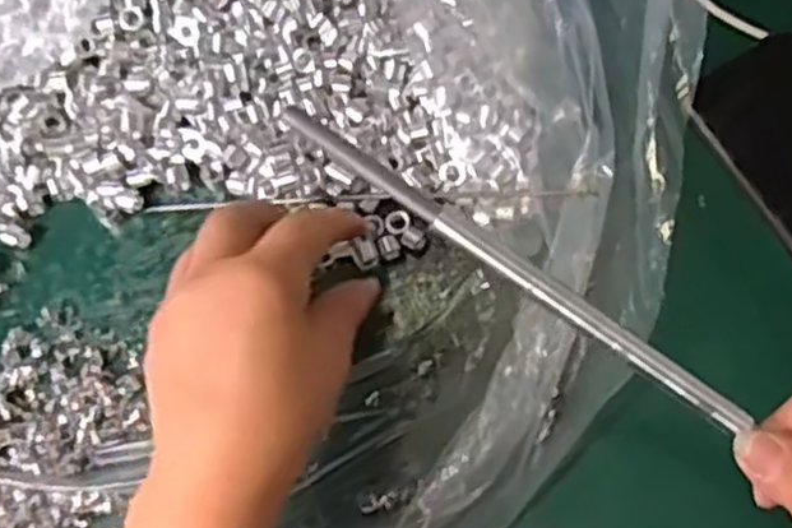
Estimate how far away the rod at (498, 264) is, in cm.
32.4
